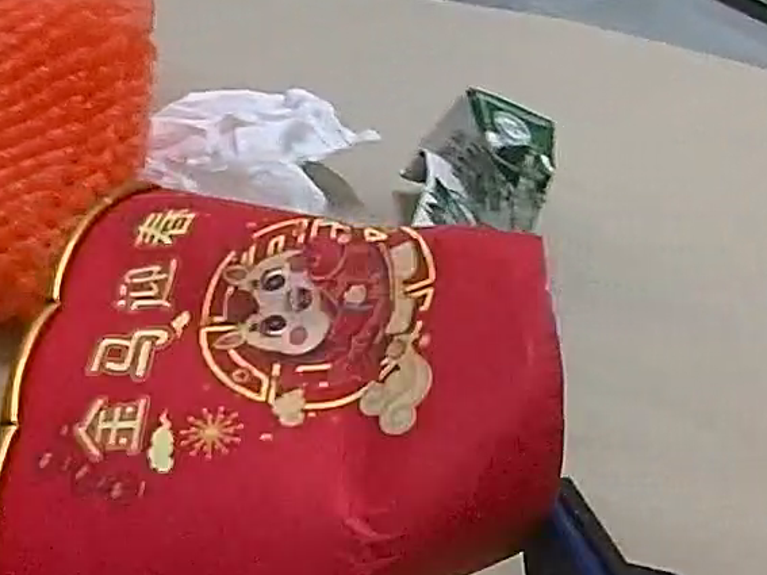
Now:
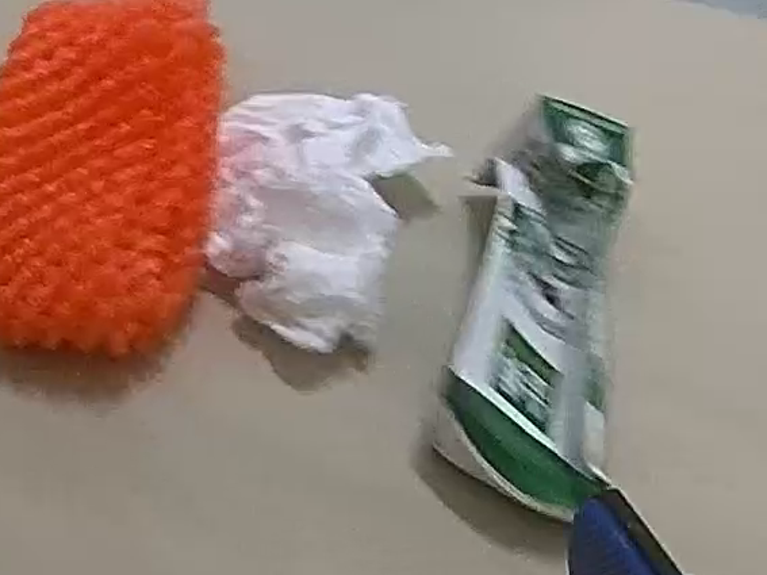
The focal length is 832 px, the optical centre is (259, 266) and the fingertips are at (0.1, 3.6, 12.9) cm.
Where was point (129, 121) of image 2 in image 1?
[60, 105]
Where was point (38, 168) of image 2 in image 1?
out of view
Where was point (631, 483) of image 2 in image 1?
[572, 472]
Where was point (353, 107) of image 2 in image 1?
[285, 101]
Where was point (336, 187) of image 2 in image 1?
[269, 168]
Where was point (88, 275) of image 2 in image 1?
[13, 248]
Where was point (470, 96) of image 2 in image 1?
[404, 100]
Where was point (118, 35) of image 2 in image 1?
[57, 25]
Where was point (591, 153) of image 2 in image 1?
[516, 141]
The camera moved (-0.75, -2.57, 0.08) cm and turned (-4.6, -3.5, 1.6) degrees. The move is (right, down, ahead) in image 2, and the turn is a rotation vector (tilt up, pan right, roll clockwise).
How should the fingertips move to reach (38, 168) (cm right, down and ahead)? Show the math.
Same point in image 1: out of view, so can't triangulate
Estimated depth ≈ 24.0 cm
Right of the camera ≈ -6.6 cm
Down from the camera ≈ -2.9 cm
Offset = (right, down, depth) − fingertips = (-6.6, -2.9, 24.0) − (0.1, 3.6, 12.9) = (-6.7, -6.5, 11.1) cm
Is that point where the fingertips would close? no
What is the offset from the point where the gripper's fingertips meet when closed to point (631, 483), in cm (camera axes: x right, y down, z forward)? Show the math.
Same point in image 1: (572, 472)
Lens distortion: too large to triangulate
Estimated depth ≈ 19.8 cm
Right of the camera ≈ 9.8 cm
Down from the camera ≈ 5.7 cm
Offset = (right, down, depth) − fingertips = (9.8, 5.7, 19.8) − (0.1, 3.6, 12.9) = (9.7, 2.1, 6.9) cm
Is that point where the fingertips would close? no
